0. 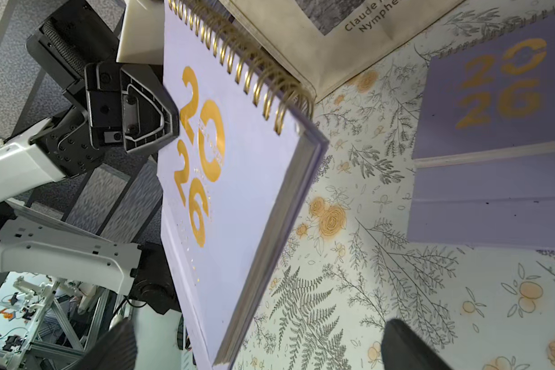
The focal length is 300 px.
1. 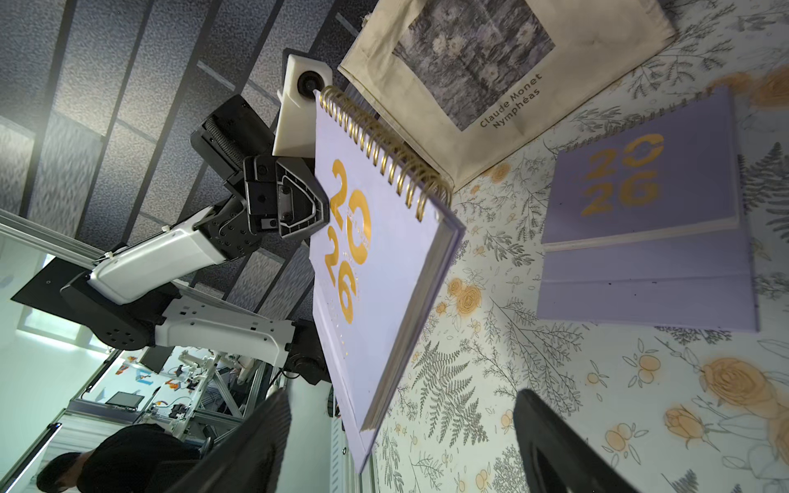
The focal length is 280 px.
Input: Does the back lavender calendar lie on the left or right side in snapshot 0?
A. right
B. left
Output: A
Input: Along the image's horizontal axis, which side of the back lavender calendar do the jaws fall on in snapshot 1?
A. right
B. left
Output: B
